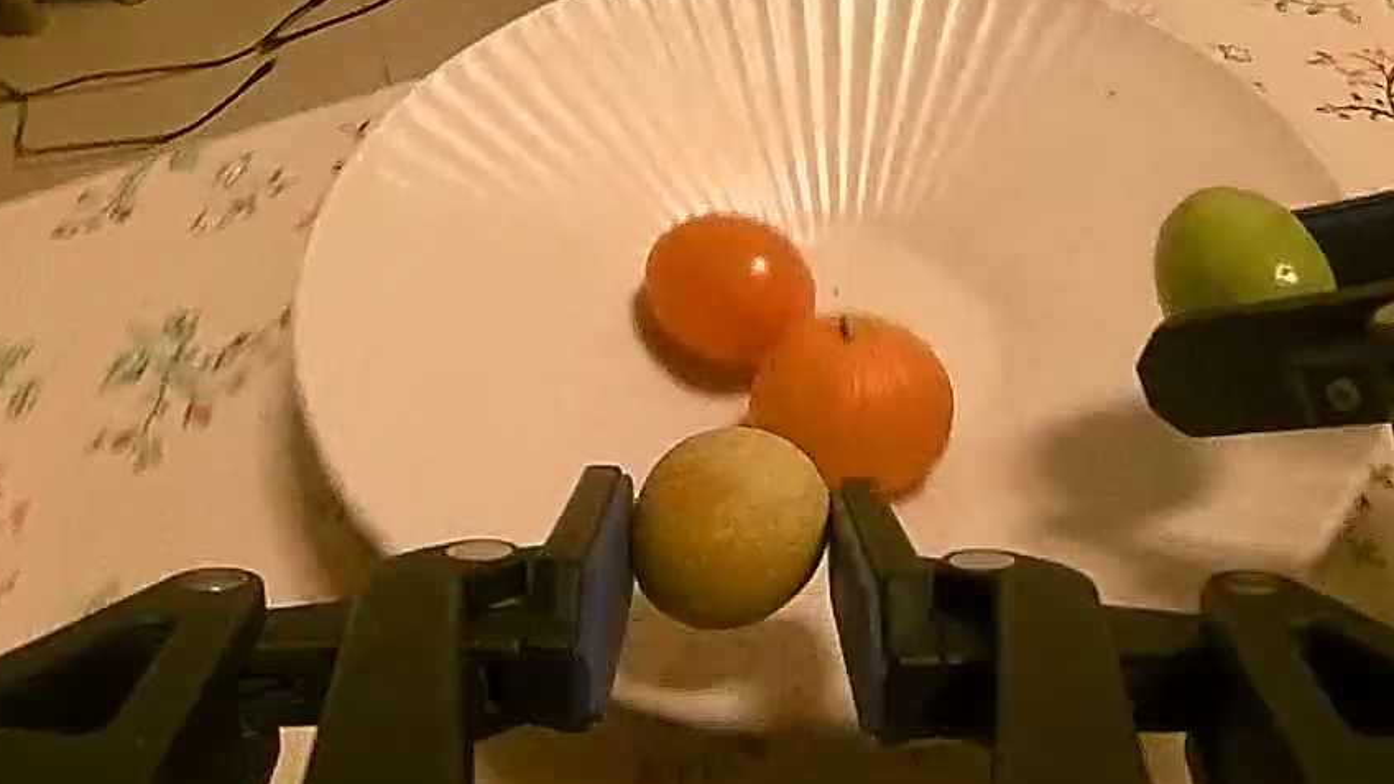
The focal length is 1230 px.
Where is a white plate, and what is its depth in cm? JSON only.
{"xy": [970, 138], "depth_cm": 28.8}
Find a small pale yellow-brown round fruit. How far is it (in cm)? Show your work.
Pixel: (732, 508)
Endpoints: (710, 628), (747, 427)
Span in pixels = sqrt((747 - 710)^2 + (628 - 427)^2) = 204 px
Physical span ≈ 2.5 cm
Distance from the camera = focal length * physical span / span in pixels = 1230 * 2.5 / 204 = 15.1 cm
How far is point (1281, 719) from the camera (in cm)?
7.2
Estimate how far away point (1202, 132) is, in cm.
26.4
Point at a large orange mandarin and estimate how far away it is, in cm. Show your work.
Pixel: (850, 390)
Endpoints: (782, 339), (938, 461)
Span in pixels = sqrt((938 - 782)^2 + (461 - 339)^2) = 198 px
Physical span ≈ 3.6 cm
Distance from the camera = focal length * physical span / span in pixels = 1230 * 3.6 / 198 = 22.4 cm
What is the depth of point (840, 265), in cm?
27.5
